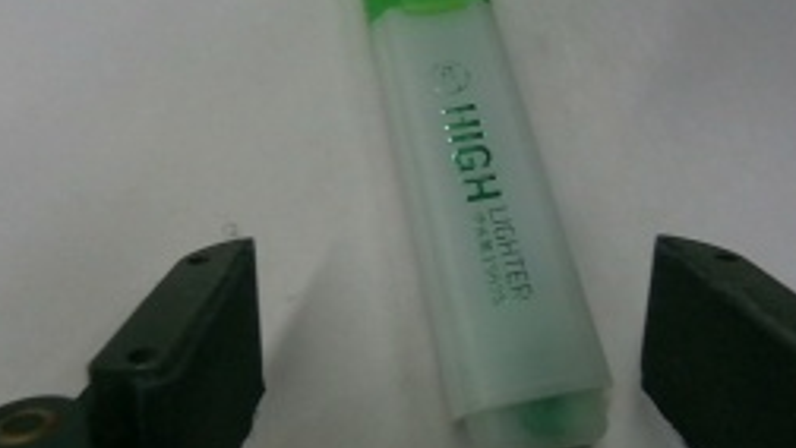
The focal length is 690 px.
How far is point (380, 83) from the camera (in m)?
0.140
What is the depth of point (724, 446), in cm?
8.2
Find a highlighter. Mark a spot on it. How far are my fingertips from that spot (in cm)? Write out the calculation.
Where the fingertips would meet: pixel (459, 282), depth ≈ 11.4 cm
Highlighter: pixel (506, 304), depth ≈ 10.7 cm
Ahead = object depth - fingertip depth = 10.7 - 11.4 = -0.7 cm
Right of the fingertips ≈ 0.7 cm
Down from the fingertips ≈ 0.3 cm
Total distance = sqrt(ahead^2 + right^2 + down^2) = sqrt((-0.7)^2 + 0.7^2 + 0.3^2) = 1.0 cm
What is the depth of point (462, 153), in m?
0.117
